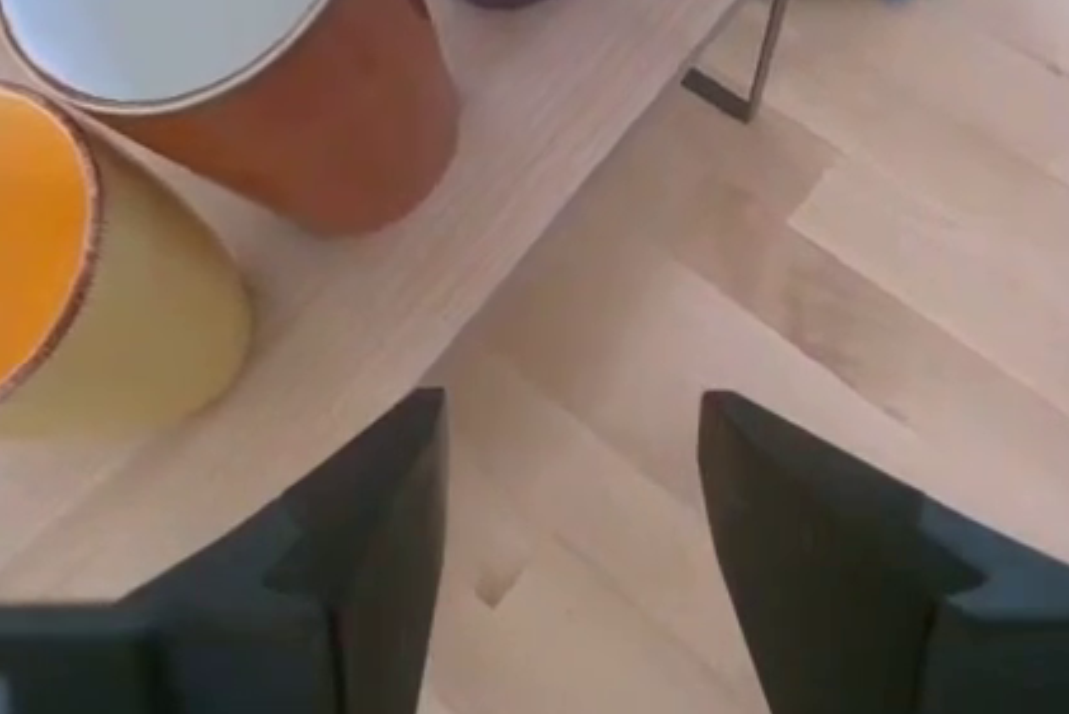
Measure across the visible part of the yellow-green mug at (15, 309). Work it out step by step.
Actual size ≈ 8.5 cm
Edges: (15, 87), (15, 435)
Size in pixels = 435 − 87 = 348 px
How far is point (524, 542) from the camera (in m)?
0.395
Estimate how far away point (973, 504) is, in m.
0.363
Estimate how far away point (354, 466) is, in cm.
7.8
